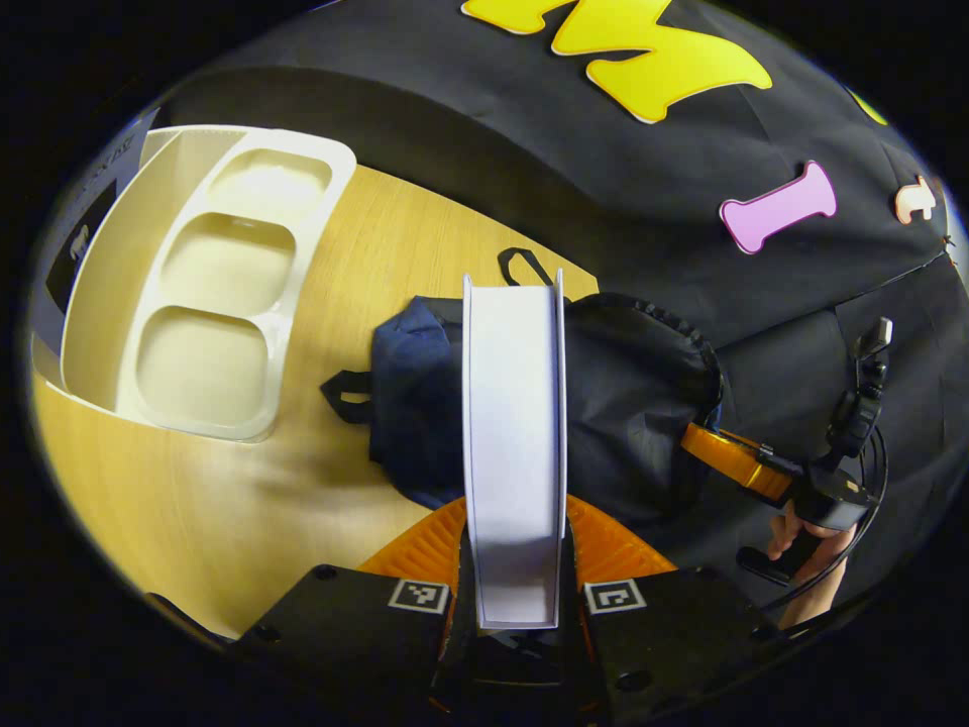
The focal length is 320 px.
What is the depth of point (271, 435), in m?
0.23
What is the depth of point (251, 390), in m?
0.14
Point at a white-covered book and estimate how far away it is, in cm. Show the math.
Position in the image: (514, 434)
Endpoints: (463, 457), (564, 456)
Apparent size = sqrt((564 - 463)^2 + (457 - 456)^2) = 101 px
Physical size: about 3.8 cm
Distance from the camera = focal length * physical size / apparent size = 320 * 3.8 / 101 = 12.0 cm
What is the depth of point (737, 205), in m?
0.40
